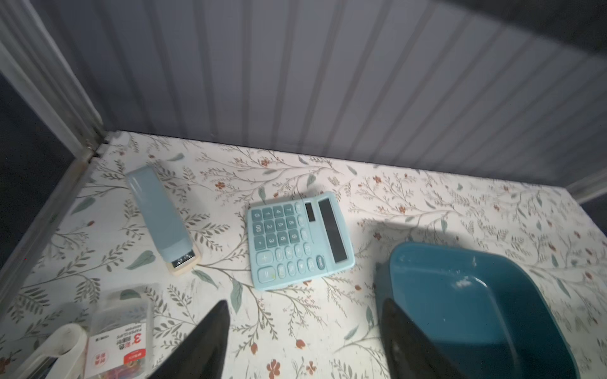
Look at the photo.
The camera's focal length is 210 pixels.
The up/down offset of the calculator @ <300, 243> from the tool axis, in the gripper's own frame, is 12 cm down.
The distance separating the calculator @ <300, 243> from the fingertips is 22 cm.
